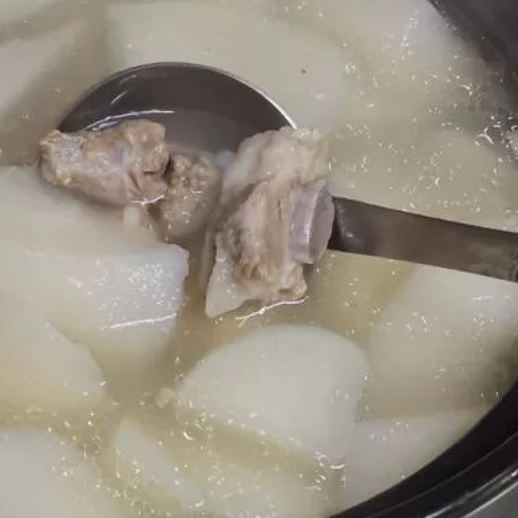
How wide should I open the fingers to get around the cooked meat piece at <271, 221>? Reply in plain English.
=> Roughly 27 mm.
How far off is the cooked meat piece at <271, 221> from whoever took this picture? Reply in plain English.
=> Somewhere near 419 mm.
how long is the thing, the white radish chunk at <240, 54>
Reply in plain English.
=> Around 67 mm, longest side.
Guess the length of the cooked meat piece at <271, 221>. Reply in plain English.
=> That's around 44 mm.
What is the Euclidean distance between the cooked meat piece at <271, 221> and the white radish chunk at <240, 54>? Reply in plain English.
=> I get 79 mm.
